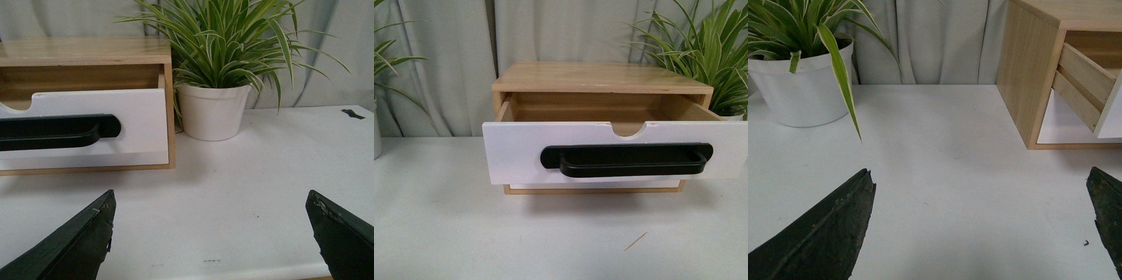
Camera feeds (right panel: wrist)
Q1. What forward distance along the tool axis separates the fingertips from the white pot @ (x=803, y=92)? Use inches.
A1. I'd say 12.3 inches.

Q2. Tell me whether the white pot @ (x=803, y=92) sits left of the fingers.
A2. Yes

